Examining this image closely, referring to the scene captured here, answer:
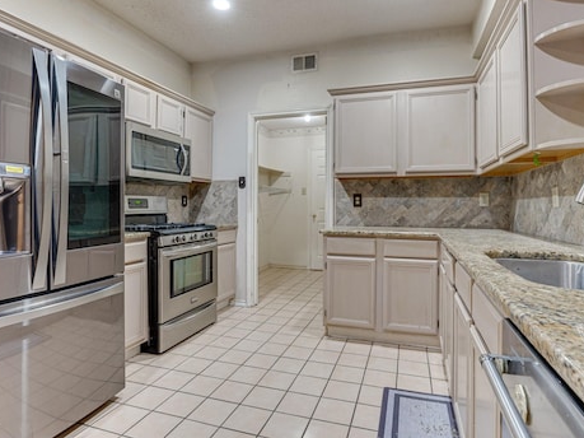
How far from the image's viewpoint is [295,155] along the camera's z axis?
19.1 ft

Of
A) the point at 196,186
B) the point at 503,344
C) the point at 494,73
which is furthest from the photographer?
the point at 196,186

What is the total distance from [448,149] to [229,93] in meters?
2.39

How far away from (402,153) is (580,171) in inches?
54.3

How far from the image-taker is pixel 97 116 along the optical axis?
6.01 ft

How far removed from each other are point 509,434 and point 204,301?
8.71 ft

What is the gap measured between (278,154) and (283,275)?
208 cm

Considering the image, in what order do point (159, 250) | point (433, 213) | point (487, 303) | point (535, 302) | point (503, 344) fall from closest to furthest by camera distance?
1. point (535, 302)
2. point (503, 344)
3. point (487, 303)
4. point (159, 250)
5. point (433, 213)

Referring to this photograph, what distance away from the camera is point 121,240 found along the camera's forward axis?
2.00 meters

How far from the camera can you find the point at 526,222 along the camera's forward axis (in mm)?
2537

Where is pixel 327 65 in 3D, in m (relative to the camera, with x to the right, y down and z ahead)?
(0.37, -1.57, 3.39)

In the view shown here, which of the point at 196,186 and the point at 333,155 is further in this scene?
the point at 196,186

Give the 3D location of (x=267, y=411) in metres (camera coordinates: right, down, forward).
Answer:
(-0.12, 1.03, 1.91)

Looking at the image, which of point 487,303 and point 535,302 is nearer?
point 535,302

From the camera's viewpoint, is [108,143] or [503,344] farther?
[108,143]

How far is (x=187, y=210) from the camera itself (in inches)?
154

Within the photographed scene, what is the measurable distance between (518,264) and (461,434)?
0.81m

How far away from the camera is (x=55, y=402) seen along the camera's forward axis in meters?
1.66

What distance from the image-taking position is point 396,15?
2.85 m

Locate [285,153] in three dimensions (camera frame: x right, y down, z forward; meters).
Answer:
(-0.10, -1.16, 5.90)

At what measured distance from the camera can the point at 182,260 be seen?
2843 mm

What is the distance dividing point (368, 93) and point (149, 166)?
2.02 metres

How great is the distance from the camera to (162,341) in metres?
2.64
